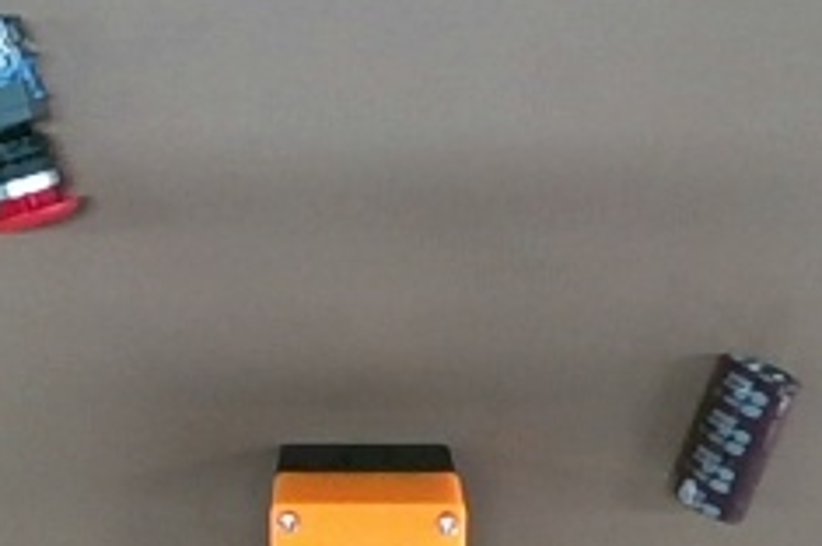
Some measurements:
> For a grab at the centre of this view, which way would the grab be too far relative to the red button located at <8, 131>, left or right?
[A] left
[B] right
B
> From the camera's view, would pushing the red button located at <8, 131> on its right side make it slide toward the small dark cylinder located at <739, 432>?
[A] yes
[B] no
B
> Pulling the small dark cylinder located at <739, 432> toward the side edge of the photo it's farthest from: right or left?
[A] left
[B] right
A
